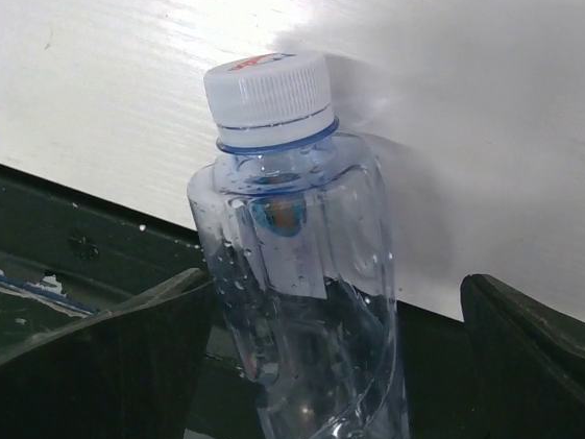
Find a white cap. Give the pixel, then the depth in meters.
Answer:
[273,100], 0.118 meters

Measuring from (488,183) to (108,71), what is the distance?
13.5cm

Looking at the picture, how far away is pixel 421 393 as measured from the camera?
19.8cm

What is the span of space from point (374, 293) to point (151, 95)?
0.103 m

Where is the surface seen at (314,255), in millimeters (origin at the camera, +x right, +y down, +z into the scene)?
(7, 10, 129)

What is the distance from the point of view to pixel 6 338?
265 millimetres

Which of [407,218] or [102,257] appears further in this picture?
[102,257]

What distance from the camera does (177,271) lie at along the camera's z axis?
0.204m

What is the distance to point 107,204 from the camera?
19.8cm

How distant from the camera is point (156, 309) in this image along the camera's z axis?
10.9 centimetres

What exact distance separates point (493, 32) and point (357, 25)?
0.039 m

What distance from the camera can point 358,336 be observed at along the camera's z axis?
5.58 inches

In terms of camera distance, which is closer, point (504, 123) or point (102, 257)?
point (504, 123)

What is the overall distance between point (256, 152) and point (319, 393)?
7.9 centimetres

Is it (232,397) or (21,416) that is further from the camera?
(232,397)

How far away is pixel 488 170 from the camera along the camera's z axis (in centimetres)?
14.0

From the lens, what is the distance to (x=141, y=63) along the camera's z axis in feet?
0.520

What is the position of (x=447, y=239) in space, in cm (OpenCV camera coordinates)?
(5.6, 0.7, 15.7)
